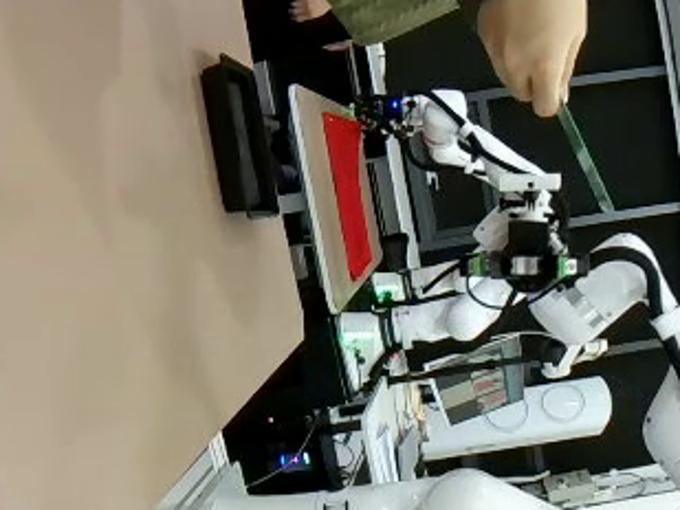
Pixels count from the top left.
<question>Need the farther of the point at <606, 64> and the point at <322, 304> from the camera.</question>
<answer>point at <606, 64></answer>
<question>Which sits in front relative to the camera, the point at <168, 330> or the point at <214, 456>?</question>
<answer>point at <168, 330></answer>
<question>What distance separates the point at <108, 308> from the camera? (Unit: centimetres) Roughly is fine. Just the number.</question>
<answer>57</answer>
<question>Say which is nearer to the lens: the point at <168, 82> or the point at <320, 291>.</question>
<answer>point at <168, 82></answer>
<question>Distance from the point at <168, 82> to the point at <322, 304>? (Unit: centimetres) Roughly is fine. Just the number.</question>
<answer>127</answer>
<question>Report the point-to-point distance between the point at <320, 291> and the point at <606, 64>. (Unit: centimetres) Roughly is fine. Just the number.</question>
<answer>339</answer>
